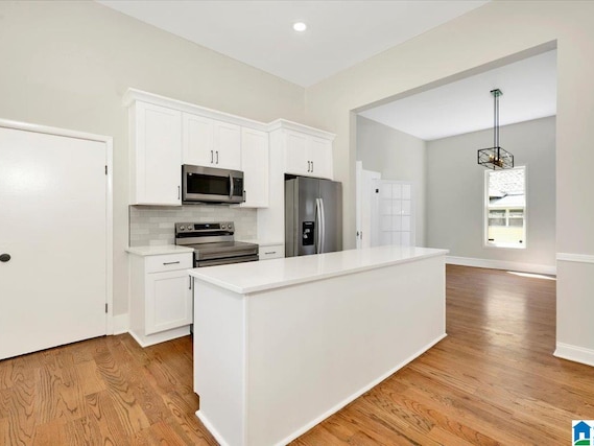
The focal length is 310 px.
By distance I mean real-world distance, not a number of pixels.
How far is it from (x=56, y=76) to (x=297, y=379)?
340cm

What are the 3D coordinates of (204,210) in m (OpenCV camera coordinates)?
(-1.15, -0.15, 3.84)

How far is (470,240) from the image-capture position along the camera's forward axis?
7.25 metres

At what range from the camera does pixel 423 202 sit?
7.93 metres

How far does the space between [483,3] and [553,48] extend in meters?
0.80

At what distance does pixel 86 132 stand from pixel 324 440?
11.0 feet

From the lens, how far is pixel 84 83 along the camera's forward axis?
3056 mm

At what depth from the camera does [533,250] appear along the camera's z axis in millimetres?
6278

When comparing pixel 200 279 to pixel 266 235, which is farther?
pixel 266 235

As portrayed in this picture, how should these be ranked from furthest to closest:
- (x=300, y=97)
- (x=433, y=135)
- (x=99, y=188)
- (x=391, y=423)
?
(x=433, y=135) > (x=300, y=97) > (x=99, y=188) > (x=391, y=423)

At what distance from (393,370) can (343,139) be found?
3.14 metres

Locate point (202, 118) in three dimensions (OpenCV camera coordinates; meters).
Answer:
(-1.08, -1.19, 3.52)

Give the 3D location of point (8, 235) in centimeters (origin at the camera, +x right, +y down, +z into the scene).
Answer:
(-249, 11, 271)

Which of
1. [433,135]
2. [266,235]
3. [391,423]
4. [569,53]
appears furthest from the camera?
[433,135]

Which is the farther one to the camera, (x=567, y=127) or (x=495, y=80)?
(x=495, y=80)

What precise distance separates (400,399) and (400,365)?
44 centimetres

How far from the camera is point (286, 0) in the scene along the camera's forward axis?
120 inches

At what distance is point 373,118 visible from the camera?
6.23 metres

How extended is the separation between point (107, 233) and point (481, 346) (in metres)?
3.86

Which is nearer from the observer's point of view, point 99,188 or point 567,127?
point 567,127

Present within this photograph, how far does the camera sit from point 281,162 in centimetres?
405

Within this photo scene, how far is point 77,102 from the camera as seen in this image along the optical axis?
3028 millimetres

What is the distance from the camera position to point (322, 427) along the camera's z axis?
1.76 meters
